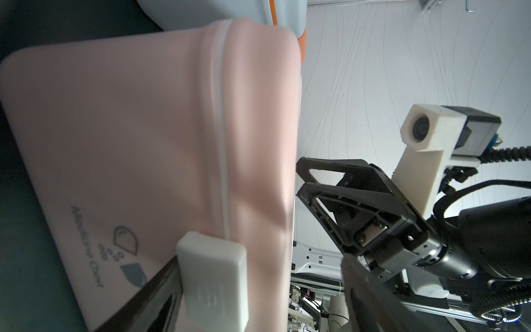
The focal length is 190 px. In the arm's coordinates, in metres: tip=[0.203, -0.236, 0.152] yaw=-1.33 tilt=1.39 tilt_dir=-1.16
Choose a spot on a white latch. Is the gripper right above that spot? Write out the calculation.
White latch: pixel (212, 276)
Going straight down, the gripper lands at: (127, 246)
Error right in the picture ≈ -0.016 m (as if seen from straight overhead; perspective puts the point's pixel right of the landing spot)
Error up in the picture ≈ 0.007 m (as if seen from straight overhead; perspective puts the point's pixel below the landing spot)
Picture right, in the arm's axes = (cos(yaw), sin(yaw)) = (cos(-1.33), sin(-1.33)) = (0.238, -0.971)
Picture up, in the arm's axes = (-sin(yaw), cos(yaw)) = (0.971, 0.238)
Move = error right · picture right + error up · picture up = -0.016 · (0.238, -0.971) + 0.007 · (0.971, 0.238) = (0.003, 0.017) m
Target = tip + move = (0.203, -0.236) + (0.003, 0.017) = (0.206, -0.219) m
Length of the move = √(0.003² + 0.017²) = 0.017 m
Lined up (within 0.02 m)? 0.017 < 0.02, so yes
